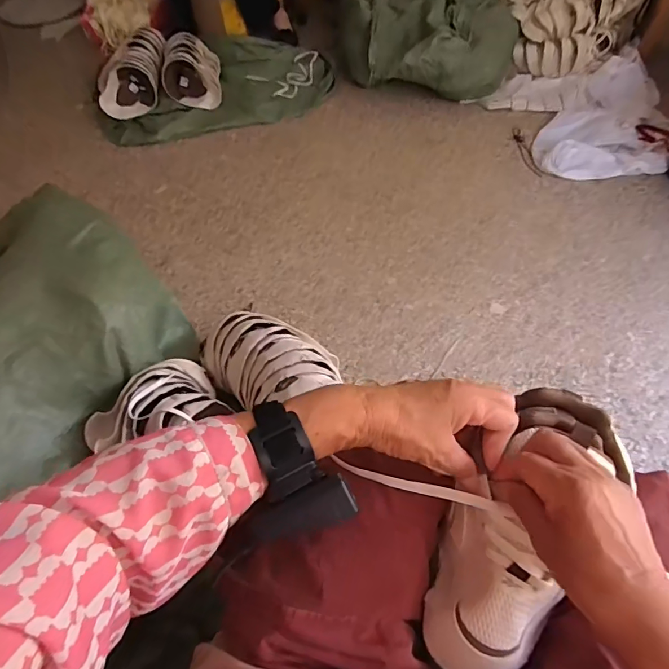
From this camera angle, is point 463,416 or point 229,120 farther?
point 229,120

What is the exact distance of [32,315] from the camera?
0.734 m

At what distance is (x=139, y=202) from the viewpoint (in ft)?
4.168

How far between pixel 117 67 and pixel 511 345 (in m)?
1.477

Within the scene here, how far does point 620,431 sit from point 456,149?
0.937m

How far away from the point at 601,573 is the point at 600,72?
5.910 ft

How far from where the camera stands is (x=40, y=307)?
0.741 meters

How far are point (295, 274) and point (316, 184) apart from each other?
1.210ft

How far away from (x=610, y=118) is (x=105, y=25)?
1825 millimetres

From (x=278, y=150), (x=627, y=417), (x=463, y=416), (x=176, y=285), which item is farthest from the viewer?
(x=278, y=150)

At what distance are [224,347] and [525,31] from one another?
1.502m

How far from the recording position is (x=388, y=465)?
37.2cm

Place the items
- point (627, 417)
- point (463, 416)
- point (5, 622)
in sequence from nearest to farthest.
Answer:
point (5, 622), point (463, 416), point (627, 417)

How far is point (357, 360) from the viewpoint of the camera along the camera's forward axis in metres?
0.974

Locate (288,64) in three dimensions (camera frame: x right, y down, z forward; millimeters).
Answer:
(-169, -995, 1651)

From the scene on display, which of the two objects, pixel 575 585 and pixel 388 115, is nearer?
pixel 575 585

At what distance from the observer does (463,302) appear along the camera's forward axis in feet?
3.460

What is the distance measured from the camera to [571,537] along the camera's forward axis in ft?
0.898

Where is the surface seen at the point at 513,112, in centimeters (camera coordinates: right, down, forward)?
(58.9, -73.2, 148.0)

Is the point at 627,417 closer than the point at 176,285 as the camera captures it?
Yes

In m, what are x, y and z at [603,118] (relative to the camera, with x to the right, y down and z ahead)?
(0.836, -0.671, 1.393)

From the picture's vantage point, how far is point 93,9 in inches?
66.11

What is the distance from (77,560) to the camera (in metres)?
0.238
